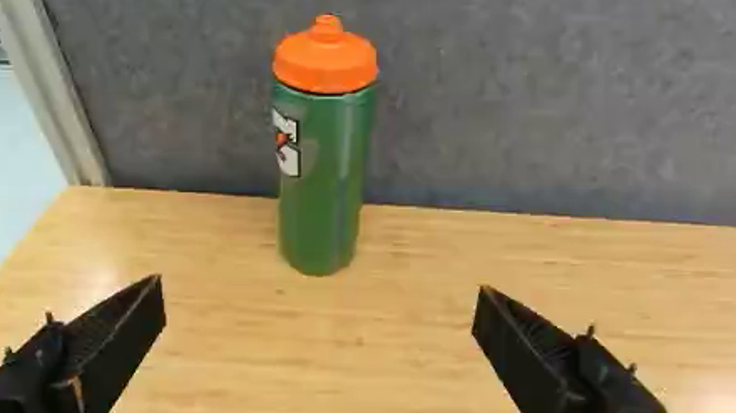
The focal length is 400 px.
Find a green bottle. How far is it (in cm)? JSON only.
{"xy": [323, 64], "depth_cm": 24.9}
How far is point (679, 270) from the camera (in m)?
0.395
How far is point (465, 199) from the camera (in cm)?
47.4
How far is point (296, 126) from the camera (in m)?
0.273
